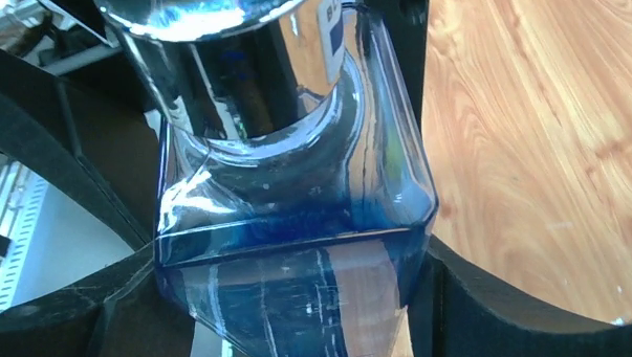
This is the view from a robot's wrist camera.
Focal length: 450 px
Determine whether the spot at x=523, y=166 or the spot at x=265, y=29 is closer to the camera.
the spot at x=265, y=29
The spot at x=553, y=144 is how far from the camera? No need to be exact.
~46 centimeters
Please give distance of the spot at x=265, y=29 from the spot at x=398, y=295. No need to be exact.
~7 centimeters
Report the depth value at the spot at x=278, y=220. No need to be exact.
~9 centimeters
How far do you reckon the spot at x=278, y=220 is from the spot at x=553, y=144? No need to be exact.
~45 centimeters
